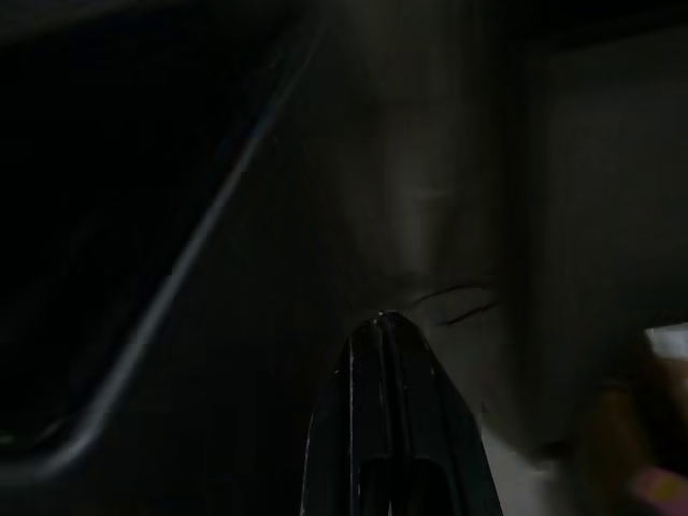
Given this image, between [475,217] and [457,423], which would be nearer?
[457,423]

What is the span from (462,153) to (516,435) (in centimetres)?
55.6

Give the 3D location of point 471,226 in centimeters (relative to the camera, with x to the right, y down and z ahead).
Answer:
(23.6, -5.0, 81.0)

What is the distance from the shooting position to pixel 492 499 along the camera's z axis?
6.6 centimetres

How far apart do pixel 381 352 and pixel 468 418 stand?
2.0 cm

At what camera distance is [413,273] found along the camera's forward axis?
2.799 ft

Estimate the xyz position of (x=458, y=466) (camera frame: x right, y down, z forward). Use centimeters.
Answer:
(1.8, 3.3, 6.8)

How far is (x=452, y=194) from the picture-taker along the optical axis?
81.5 centimetres

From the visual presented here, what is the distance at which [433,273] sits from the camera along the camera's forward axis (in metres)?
0.85

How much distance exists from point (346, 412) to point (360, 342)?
0.063ft

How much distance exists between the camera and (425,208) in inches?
32.41

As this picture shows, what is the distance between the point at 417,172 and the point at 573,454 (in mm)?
578

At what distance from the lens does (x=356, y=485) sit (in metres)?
0.07

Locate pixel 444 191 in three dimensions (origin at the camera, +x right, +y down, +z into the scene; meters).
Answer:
(0.188, -0.115, 0.817)

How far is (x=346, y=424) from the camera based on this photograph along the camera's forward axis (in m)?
0.07

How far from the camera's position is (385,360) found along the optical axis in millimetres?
86

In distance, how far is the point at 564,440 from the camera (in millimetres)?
789

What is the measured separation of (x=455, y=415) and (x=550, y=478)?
0.93 m

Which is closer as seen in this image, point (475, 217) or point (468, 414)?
point (468, 414)

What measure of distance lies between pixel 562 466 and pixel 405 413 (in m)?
0.93
